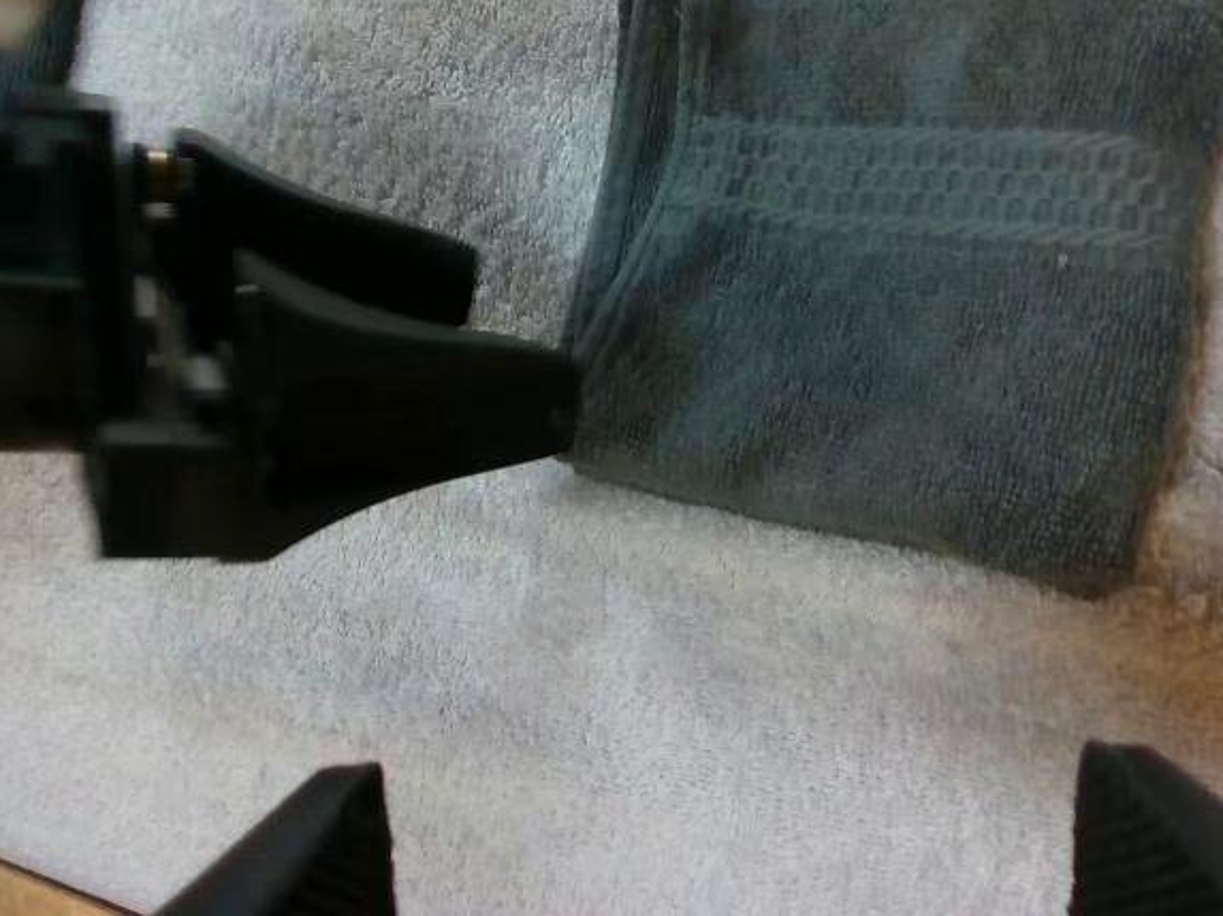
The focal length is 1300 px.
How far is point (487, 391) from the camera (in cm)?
25.7
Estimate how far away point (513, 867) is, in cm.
36.9
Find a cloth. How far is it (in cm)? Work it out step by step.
Position in the image: (886, 308)
Endpoints: (608, 155), (1193, 267)
Size in pixels = sqrt((1193 - 608)^2 + (267 - 155)^2) = 596 px
Real size: about 15.1 cm
Depth = focal length * real size / size in pixels = 1300 * 15.1 / 596 = 32.9 cm
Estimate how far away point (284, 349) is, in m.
0.23
